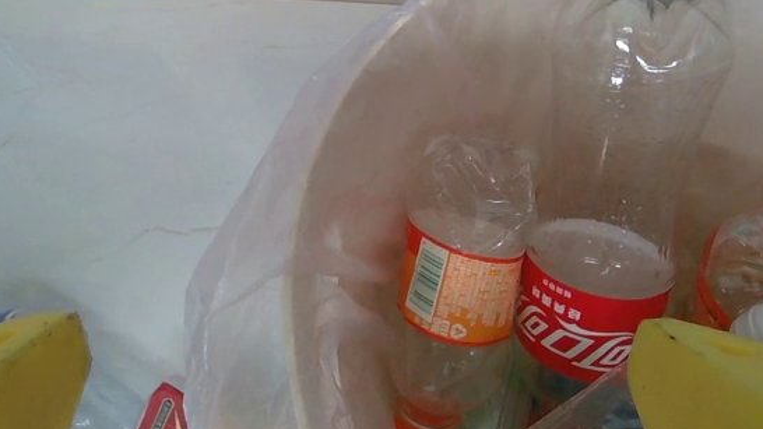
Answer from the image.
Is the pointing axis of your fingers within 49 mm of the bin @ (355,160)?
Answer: yes
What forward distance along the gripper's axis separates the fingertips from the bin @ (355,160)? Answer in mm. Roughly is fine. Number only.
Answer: 104
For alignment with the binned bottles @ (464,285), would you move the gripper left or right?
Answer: right
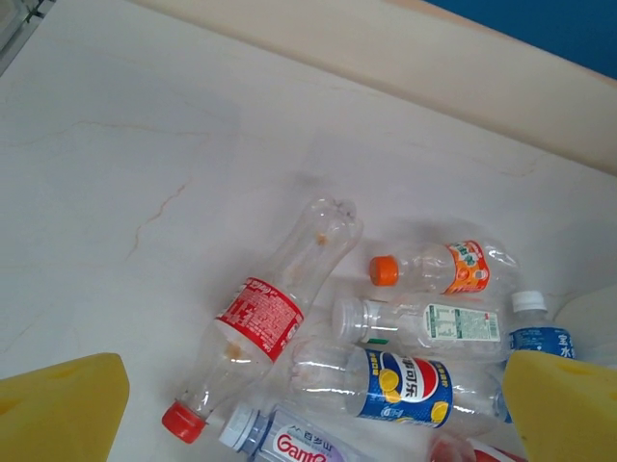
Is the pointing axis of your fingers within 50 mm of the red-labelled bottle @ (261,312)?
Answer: no
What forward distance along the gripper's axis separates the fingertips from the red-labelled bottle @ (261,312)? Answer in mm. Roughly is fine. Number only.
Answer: 171
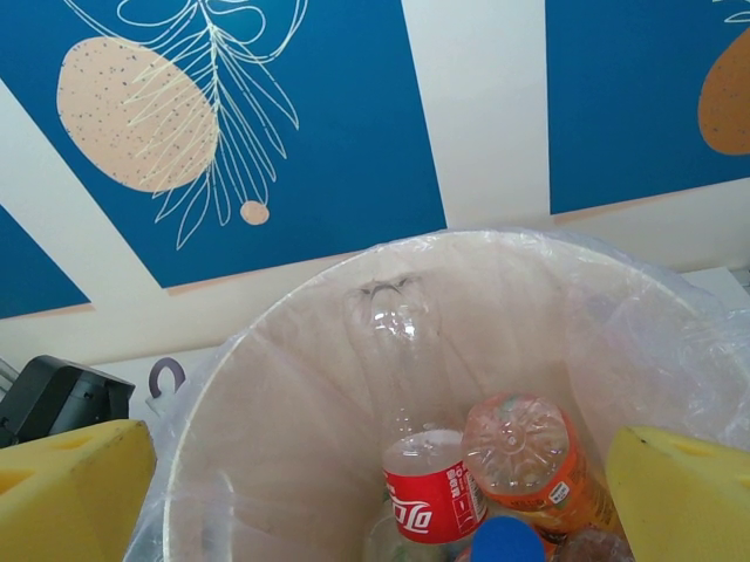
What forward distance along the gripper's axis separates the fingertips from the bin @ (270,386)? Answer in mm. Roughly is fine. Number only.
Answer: 155
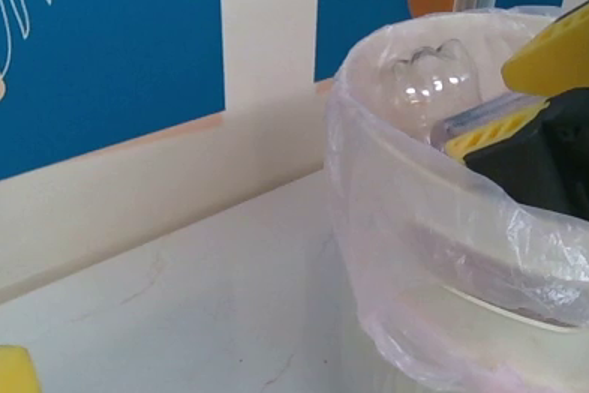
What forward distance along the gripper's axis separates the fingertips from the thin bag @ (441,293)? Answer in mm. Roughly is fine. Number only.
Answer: 131
